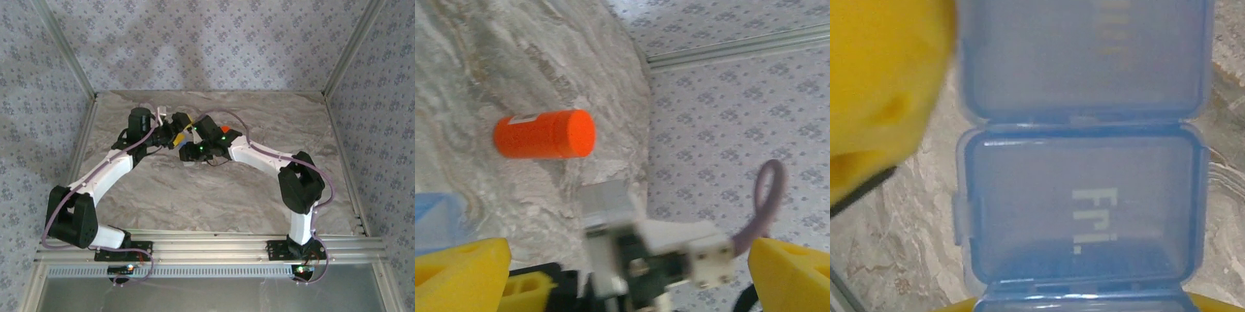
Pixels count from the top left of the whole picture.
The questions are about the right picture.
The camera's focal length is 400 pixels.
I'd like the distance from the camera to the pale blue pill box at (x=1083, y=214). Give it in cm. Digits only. 6.4
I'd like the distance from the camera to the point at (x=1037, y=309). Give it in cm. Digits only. 6.8
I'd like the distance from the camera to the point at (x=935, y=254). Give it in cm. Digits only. 33.9
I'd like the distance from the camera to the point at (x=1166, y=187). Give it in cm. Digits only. 6.2
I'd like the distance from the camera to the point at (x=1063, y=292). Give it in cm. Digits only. 6.7
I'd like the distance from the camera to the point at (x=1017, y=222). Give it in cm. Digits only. 6.6
